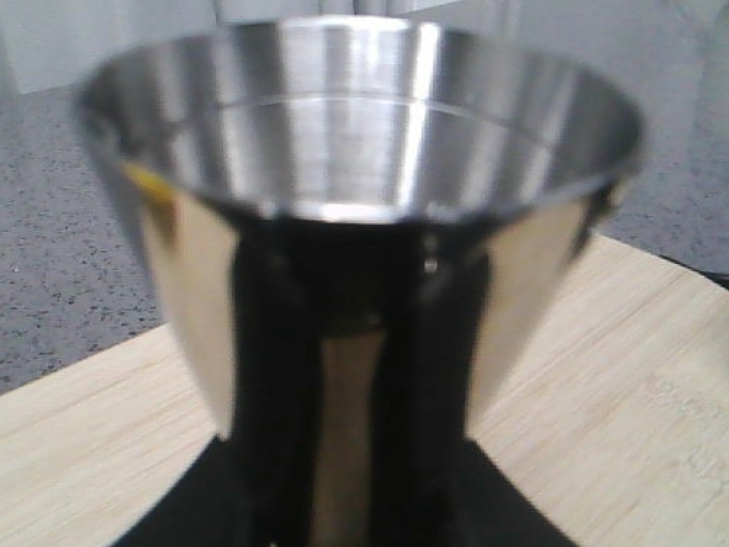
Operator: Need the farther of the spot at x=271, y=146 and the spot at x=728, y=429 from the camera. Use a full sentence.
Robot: Between the spot at x=728, y=429 and the spot at x=271, y=146, the one that lies farther from the camera is the spot at x=728, y=429.
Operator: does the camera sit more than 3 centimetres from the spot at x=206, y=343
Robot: yes
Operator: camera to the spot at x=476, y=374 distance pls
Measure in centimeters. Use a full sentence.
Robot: As far as I can tell, the spot at x=476, y=374 is 6.8 centimetres from the camera.
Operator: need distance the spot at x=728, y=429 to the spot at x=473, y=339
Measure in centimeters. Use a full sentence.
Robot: The straight-line distance between the spot at x=728, y=429 and the spot at x=473, y=339 is 16.9 centimetres.
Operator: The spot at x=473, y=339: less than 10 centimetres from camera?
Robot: yes
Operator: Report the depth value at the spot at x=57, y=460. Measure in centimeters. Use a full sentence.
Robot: The spot at x=57, y=460 is at a depth of 18.2 centimetres.
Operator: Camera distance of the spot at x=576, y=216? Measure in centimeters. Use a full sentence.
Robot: The spot at x=576, y=216 sits 6.2 centimetres from the camera.
